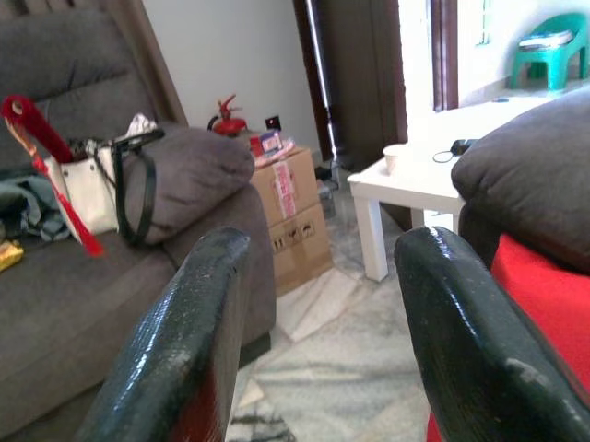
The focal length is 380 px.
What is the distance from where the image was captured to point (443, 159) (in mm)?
969

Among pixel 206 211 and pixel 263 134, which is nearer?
pixel 206 211

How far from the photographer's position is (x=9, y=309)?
64.3 cm

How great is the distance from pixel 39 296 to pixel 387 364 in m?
0.738

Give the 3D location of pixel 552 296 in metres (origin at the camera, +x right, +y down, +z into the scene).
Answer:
(0.255, 0.075, 0.373)

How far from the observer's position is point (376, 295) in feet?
3.566

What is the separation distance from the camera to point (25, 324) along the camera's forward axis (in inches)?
24.96

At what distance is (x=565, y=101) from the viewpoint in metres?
0.528

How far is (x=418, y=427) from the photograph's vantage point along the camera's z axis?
0.746 meters

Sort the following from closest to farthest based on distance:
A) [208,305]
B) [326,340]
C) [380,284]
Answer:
[208,305] → [326,340] → [380,284]

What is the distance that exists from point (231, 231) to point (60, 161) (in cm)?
78.0

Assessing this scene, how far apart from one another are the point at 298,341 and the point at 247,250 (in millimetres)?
955

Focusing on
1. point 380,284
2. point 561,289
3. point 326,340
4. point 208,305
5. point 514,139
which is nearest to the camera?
point 208,305

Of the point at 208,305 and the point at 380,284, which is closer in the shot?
the point at 208,305

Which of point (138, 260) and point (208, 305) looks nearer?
point (208, 305)

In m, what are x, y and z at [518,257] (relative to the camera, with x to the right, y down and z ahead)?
(0.253, 0.041, 0.428)

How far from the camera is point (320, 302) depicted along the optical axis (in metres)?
1.109

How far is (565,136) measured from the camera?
43.6 cm

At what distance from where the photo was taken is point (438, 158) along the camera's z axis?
982 millimetres

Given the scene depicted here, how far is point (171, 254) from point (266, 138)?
17.92 inches

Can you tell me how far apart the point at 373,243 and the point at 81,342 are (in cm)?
74.1

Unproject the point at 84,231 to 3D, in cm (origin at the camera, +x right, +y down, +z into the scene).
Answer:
(-35.7, 1.6, 61.4)

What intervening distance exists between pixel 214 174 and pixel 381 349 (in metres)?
0.584
